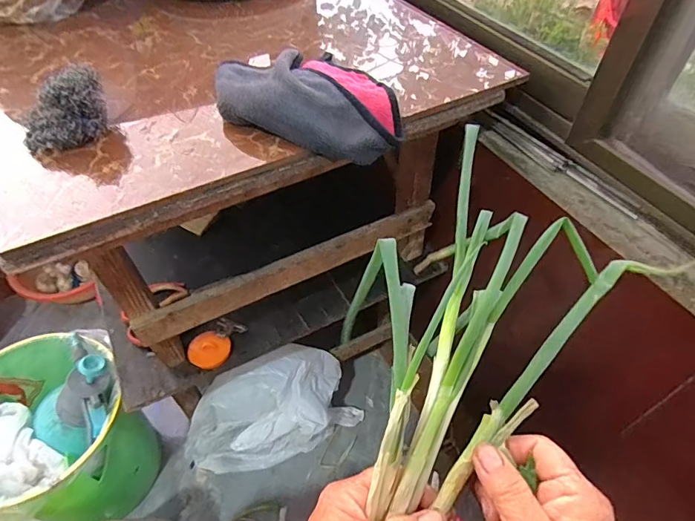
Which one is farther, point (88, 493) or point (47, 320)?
point (47, 320)

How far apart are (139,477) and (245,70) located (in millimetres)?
649

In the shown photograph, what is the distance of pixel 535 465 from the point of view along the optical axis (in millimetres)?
271

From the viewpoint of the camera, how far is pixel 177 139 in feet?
1.422

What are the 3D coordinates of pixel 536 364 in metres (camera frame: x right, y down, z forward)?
(0.128, 0.070, 0.307)

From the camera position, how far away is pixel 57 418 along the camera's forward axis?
64.7 centimetres

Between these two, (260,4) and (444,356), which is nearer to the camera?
(444,356)

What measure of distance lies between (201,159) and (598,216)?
391mm

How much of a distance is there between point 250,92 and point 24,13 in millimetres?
433

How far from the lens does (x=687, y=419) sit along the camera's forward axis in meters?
0.758

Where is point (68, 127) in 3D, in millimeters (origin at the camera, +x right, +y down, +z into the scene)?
(-254, -122, 413)

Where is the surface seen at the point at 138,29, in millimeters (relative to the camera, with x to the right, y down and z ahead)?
(-276, -305, 597)

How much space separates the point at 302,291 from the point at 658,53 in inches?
19.32

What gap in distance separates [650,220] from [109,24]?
70.0cm

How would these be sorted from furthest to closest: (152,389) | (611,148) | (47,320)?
(47,320), (152,389), (611,148)

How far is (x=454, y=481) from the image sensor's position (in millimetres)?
283

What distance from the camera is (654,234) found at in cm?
43.9

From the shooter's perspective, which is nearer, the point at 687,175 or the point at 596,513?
the point at 596,513

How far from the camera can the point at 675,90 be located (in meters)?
1.278

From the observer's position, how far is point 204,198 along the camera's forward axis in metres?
0.392

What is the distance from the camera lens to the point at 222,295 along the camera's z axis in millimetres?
539

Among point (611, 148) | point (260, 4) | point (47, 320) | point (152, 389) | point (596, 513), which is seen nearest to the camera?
point (596, 513)

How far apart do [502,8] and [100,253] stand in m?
1.525
